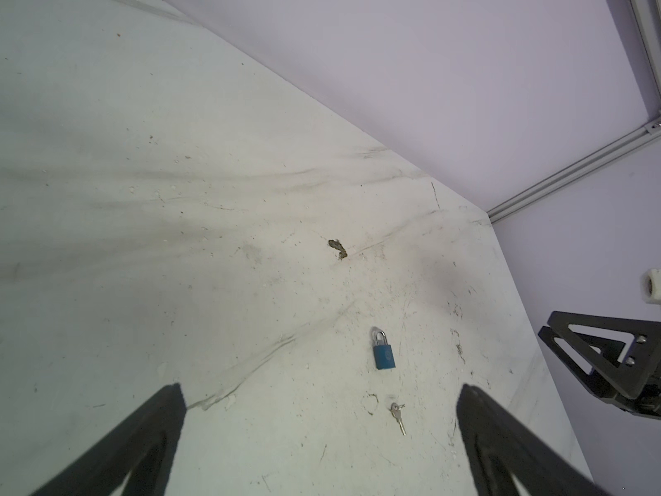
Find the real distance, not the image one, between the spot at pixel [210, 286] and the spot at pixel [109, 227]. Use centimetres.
8.7 centimetres

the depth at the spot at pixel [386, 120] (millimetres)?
558 millimetres

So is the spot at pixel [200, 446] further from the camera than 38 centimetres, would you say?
No

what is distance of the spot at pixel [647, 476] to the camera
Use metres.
0.529 metres

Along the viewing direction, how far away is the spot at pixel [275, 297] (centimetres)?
27.9 centimetres

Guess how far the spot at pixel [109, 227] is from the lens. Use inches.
8.4 inches

